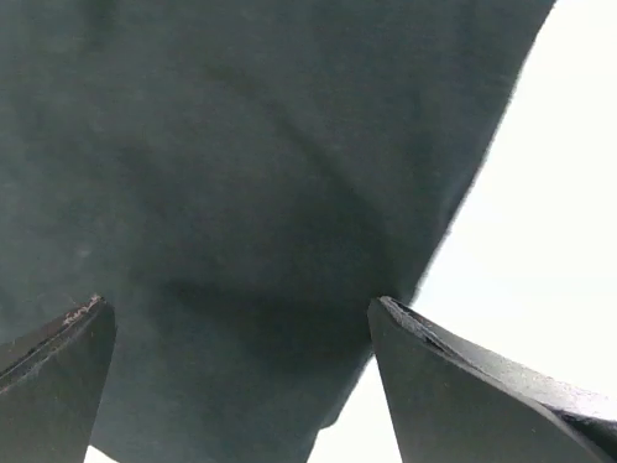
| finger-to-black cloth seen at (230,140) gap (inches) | 2 |
